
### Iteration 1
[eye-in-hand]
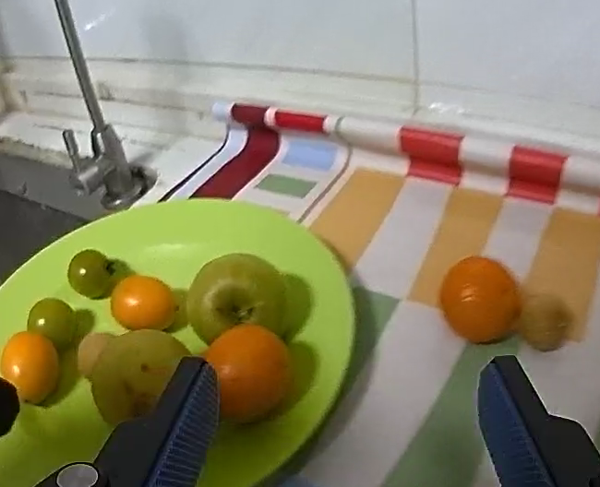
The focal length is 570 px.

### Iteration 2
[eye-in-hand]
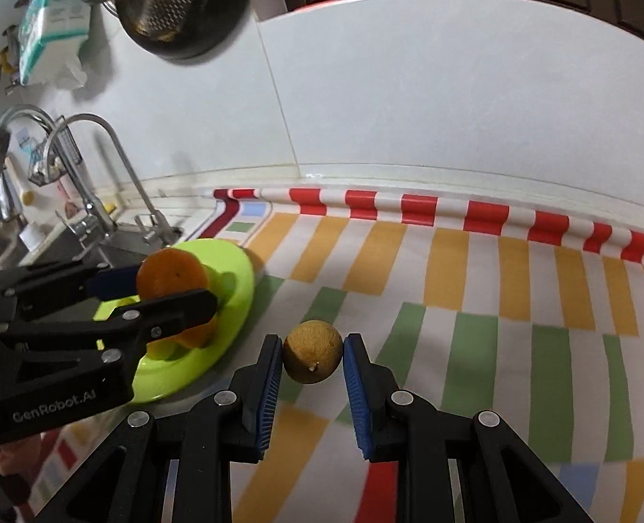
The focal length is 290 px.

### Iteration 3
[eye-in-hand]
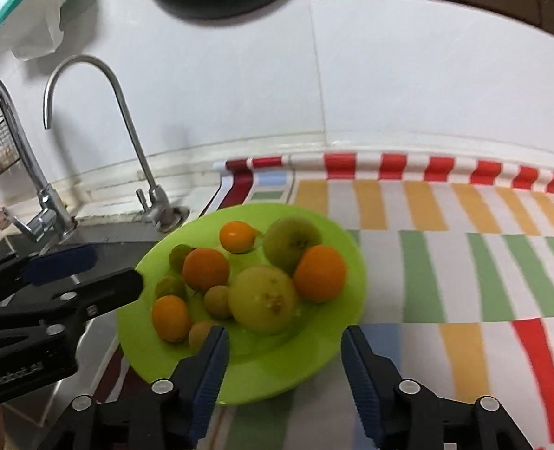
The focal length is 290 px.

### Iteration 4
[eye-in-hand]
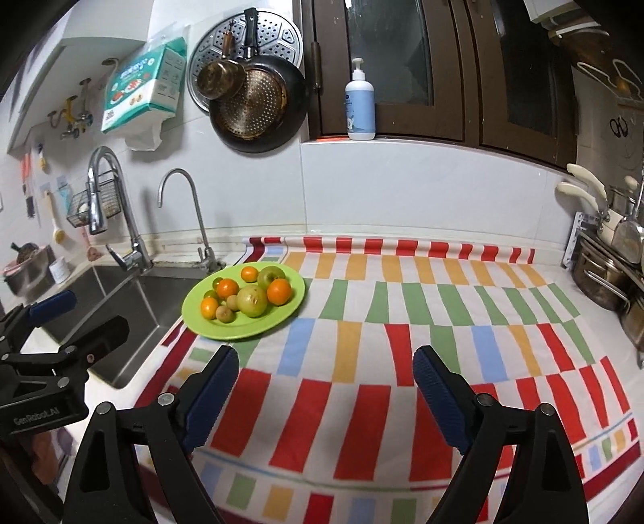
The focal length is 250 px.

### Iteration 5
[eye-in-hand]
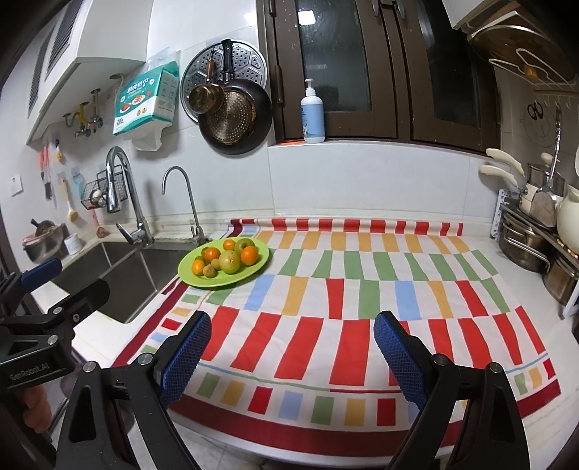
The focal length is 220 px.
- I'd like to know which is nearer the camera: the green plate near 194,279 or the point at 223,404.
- the point at 223,404
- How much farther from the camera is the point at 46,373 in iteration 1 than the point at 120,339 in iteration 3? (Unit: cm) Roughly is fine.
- 7 centimetres
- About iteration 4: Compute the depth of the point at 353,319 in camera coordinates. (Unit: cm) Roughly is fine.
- 37 centimetres
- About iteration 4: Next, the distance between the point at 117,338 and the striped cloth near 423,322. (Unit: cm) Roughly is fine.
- 37 centimetres
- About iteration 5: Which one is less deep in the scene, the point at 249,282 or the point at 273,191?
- the point at 249,282
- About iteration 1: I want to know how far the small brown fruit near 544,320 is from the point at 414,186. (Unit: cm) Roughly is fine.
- 15 centimetres
